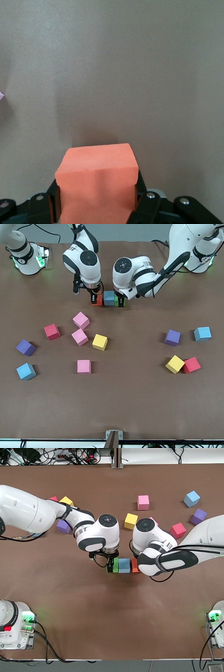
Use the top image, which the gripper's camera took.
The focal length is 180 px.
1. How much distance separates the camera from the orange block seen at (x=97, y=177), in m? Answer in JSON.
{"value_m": 0.124}
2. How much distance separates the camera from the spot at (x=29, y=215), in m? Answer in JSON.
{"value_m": 0.089}
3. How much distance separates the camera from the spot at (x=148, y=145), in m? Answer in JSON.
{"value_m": 0.196}
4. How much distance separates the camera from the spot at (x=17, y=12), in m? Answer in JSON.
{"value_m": 0.176}
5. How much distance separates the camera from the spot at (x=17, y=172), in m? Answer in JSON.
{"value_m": 0.187}
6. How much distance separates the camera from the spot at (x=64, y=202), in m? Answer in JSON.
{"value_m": 0.124}
